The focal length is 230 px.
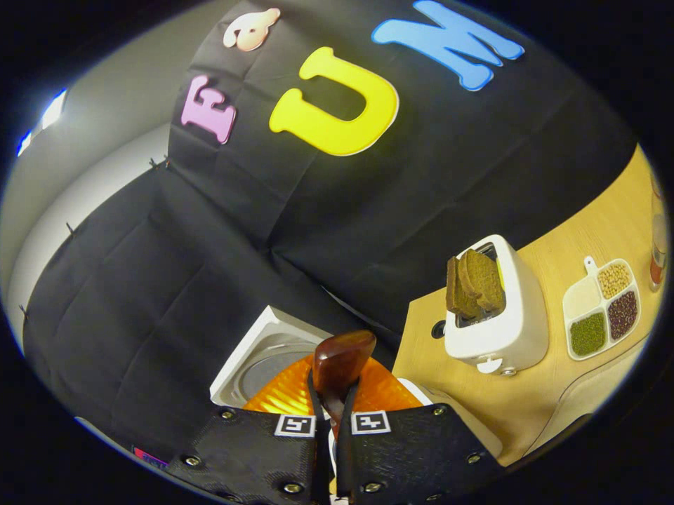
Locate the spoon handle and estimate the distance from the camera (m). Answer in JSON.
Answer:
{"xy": [338, 362], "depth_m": 0.086}

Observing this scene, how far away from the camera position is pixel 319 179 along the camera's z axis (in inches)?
23.26

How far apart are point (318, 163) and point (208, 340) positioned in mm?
835

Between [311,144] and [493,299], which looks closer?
[493,299]

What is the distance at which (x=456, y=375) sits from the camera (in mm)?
358

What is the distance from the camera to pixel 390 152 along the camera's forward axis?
1.581 ft

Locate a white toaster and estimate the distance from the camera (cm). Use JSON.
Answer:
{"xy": [500, 323], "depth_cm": 21.5}

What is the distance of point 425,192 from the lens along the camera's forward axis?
20.18 inches

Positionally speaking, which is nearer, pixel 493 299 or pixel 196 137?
pixel 493 299

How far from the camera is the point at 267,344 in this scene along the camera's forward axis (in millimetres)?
242

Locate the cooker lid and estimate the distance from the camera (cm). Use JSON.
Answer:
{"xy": [285, 391], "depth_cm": 8.6}

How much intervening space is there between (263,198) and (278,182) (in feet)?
0.286

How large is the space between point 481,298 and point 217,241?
816 millimetres

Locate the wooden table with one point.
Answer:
[582,231]

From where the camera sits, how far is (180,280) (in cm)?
78.7

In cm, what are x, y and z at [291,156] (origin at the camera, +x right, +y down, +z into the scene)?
(-12.5, -30.7, 57.6)

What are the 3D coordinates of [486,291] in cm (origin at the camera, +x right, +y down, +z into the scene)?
(19.5, 5.6, 24.3)

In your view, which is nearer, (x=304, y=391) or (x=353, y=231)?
(x=304, y=391)

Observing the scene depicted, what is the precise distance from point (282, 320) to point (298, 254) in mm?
560

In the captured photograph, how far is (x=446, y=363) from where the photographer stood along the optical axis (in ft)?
1.330

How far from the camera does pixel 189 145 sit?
0.629 metres
